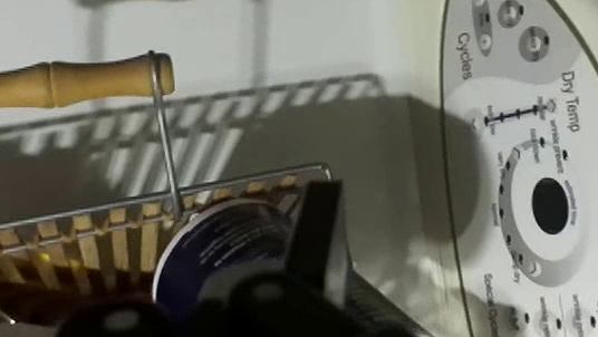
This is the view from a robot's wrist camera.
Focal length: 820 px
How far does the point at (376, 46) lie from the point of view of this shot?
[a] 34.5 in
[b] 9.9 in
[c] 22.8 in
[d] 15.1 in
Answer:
c
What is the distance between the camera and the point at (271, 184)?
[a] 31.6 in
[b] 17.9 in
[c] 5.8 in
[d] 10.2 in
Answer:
b
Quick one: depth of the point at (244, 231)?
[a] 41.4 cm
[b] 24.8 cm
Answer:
a
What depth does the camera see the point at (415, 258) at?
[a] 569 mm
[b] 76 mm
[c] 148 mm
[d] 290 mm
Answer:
a
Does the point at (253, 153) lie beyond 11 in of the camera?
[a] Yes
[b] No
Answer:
a
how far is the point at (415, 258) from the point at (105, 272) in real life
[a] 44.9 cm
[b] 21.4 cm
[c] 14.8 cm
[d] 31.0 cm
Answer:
b
